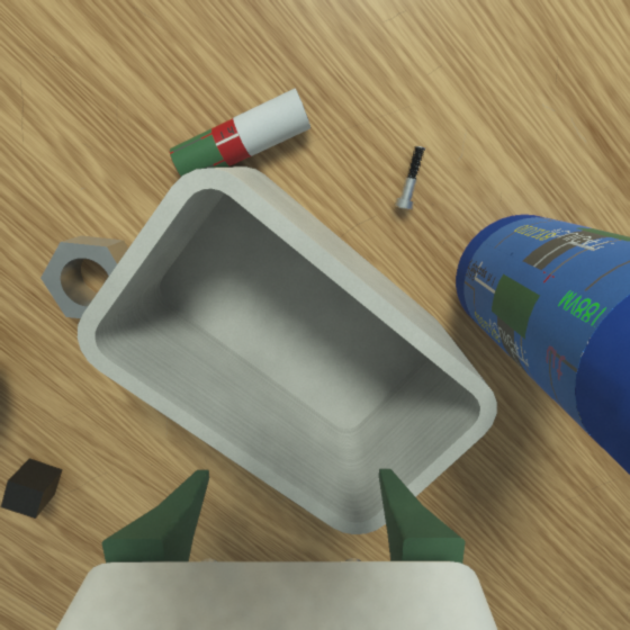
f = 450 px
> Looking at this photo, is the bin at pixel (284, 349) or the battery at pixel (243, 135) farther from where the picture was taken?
the bin
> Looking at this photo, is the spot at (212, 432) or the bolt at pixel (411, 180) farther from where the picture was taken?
the bolt at pixel (411, 180)
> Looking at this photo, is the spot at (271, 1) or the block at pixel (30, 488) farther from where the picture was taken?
the block at pixel (30, 488)
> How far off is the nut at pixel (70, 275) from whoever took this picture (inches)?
9.1 in
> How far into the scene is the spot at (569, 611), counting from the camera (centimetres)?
31.8 cm
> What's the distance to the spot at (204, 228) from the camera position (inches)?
9.1 in
